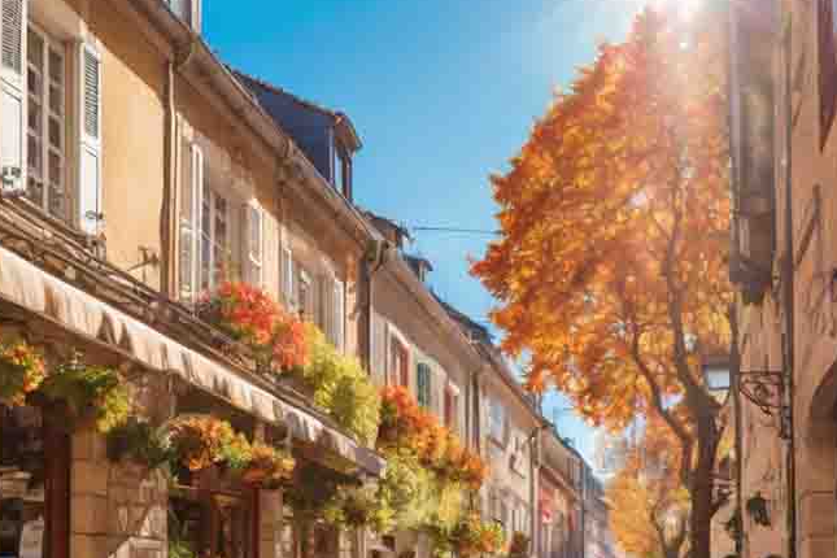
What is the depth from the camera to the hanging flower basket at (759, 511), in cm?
1623.4
